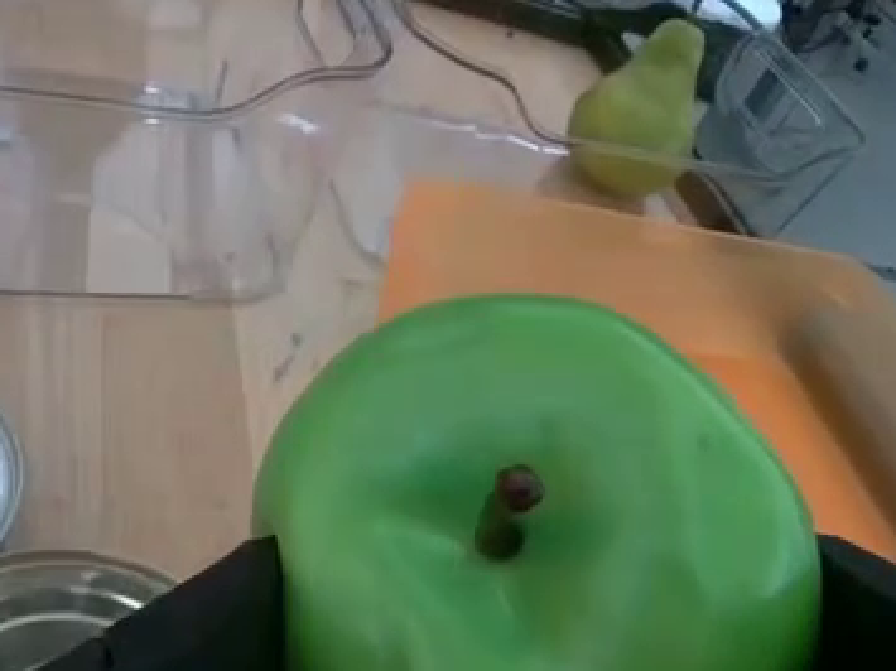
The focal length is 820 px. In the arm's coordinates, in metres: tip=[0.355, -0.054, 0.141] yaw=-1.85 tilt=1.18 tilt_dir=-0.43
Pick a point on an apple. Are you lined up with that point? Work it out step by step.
Apple: pixel (528, 576)
Spot straight below the gripper: (537, 567)
Offset right in the image ≈ -0.009 m
Offset up in the image ≈ -0.013 m
Image right, in the arm's axes = (cos(yaw), sin(yaw)) = (cos(-1.85), sin(-1.85)) = (-0.276, -0.961)
Image up, in the arm's axes = (-sin(yaw), cos(yaw)) = (0.961, -0.276)
Move = offset right * image right + offset up * image up = -0.009 * (-0.276, -0.961) + (-0.013) * (0.961, -0.276) = (-0.010, 0.012) m
New position = tip + move = (0.355, -0.054) + (-0.010, 0.012) = (0.345, -0.042) m
Distance to move = sqrt((-0.010)^2 + 0.012^2) = 0.016 m
Lined up (within 0.02 m)? 0.016 < 0.02, so yes
